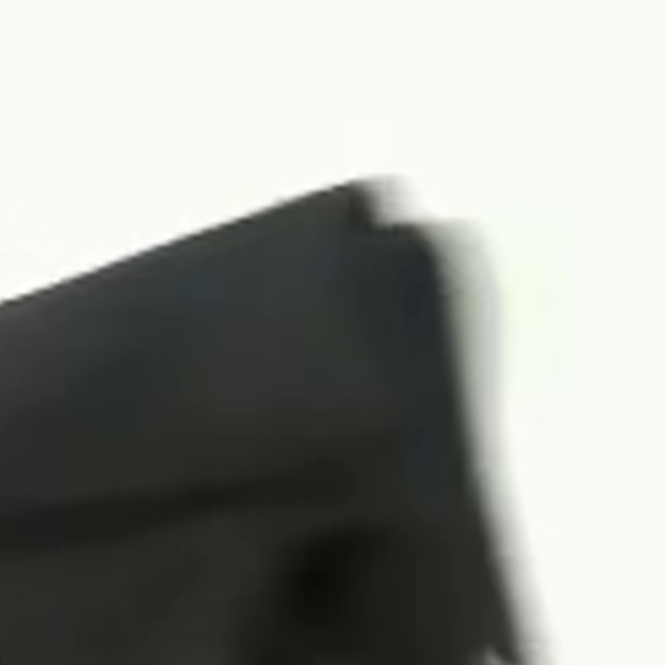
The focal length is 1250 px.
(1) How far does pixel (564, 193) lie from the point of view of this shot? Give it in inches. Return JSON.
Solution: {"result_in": 8.5}
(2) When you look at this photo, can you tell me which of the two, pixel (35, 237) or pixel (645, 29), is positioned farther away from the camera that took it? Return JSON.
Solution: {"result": "pixel (35, 237)"}
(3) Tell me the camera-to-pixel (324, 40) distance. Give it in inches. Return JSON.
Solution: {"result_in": 9.1}
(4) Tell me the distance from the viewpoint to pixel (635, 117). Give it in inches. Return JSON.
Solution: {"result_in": 8.2}
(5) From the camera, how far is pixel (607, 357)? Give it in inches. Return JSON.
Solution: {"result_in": 8.5}
